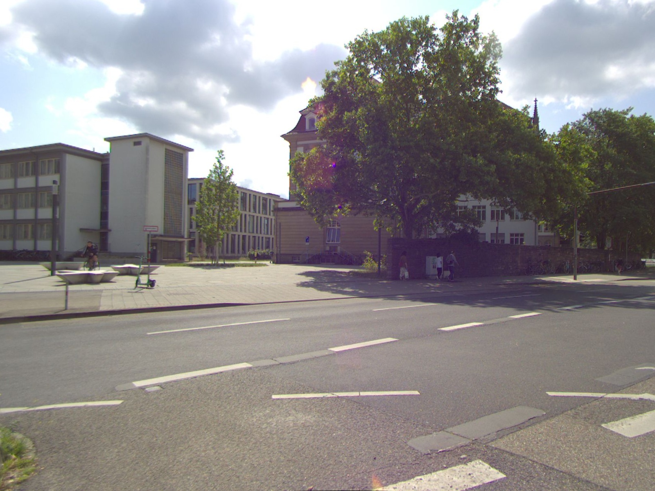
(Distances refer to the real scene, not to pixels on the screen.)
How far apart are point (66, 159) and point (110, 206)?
592 centimetres

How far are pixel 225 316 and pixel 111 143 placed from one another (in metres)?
42.6

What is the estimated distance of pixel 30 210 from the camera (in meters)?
43.9

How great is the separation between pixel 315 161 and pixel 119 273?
11.4m

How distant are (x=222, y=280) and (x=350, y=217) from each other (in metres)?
25.6

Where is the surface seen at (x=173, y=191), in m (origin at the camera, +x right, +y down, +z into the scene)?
(-17.56, -5.97, 47.12)

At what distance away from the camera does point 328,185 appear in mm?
25078

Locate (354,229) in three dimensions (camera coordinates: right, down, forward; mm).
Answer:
(2939, -1638, 42498)

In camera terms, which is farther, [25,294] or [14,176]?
[14,176]

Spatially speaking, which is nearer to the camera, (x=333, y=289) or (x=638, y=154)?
(x=333, y=289)

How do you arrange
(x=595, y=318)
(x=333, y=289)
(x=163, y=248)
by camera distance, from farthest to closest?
(x=163, y=248) → (x=333, y=289) → (x=595, y=318)

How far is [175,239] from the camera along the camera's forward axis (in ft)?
156

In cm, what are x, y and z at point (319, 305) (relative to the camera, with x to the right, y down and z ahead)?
(-23, 171, 1208)

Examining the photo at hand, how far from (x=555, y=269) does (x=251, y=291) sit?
2847 cm

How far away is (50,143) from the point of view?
41.7 m

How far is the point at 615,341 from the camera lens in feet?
21.5

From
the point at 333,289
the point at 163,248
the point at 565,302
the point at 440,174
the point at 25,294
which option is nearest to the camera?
the point at 565,302

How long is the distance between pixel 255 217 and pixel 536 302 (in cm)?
7159

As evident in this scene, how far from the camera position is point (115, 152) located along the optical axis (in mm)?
44514

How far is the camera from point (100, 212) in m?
45.7

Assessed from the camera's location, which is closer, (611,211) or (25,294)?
(25,294)

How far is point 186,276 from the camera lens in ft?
64.9

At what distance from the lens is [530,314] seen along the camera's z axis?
9.76 metres
